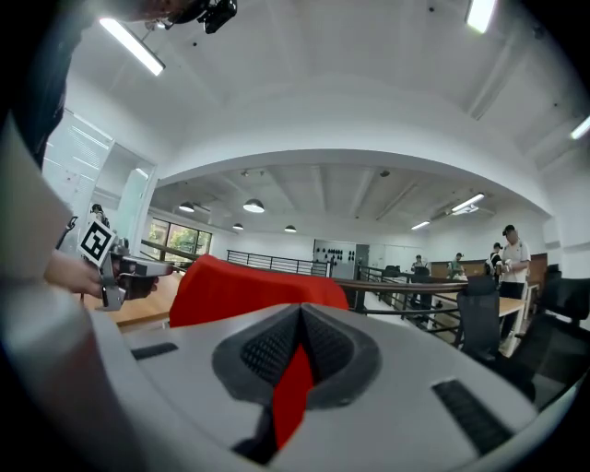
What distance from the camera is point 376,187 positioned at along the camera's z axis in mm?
4194

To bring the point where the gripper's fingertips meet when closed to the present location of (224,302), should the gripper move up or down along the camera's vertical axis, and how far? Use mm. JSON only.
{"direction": "down", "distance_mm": 51}

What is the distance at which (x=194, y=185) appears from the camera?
4871 mm

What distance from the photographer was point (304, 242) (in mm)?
6990

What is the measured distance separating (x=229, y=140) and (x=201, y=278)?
86.89 inches

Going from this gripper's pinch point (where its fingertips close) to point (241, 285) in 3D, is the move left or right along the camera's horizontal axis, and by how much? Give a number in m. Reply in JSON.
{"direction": "left", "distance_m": 0.076}

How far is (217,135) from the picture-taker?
1.794 metres

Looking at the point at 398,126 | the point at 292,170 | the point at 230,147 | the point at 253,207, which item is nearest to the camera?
the point at 398,126

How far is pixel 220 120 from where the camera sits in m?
1.908

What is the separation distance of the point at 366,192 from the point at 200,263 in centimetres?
531.8

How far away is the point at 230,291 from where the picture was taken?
0.188 metres

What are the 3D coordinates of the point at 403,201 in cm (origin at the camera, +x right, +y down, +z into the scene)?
(382.5, -120.3, 428.9)

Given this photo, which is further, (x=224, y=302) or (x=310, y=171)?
(x=310, y=171)

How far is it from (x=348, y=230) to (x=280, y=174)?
4.083 meters

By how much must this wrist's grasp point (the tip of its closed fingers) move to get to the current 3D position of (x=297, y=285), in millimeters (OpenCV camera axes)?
(5, 16, 73)

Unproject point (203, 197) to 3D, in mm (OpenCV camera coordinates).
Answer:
(-4306, -1656, 5441)

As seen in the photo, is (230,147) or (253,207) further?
(253,207)

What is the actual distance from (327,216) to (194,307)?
6929 millimetres

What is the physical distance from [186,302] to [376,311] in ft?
4.045

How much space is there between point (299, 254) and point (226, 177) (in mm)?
4779

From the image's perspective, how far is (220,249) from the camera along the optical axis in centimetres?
693.9

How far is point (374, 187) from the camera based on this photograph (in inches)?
165.71

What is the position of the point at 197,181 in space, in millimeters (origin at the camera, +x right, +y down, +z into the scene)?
(-3929, -2076, 4512)

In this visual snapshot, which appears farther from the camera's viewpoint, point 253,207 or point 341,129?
point 253,207

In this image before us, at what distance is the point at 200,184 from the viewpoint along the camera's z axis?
479.3cm

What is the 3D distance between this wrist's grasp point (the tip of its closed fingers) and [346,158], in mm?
1587

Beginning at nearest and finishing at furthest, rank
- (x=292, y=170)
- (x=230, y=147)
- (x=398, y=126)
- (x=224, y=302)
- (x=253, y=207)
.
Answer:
(x=224, y=302) → (x=398, y=126) → (x=230, y=147) → (x=253, y=207) → (x=292, y=170)
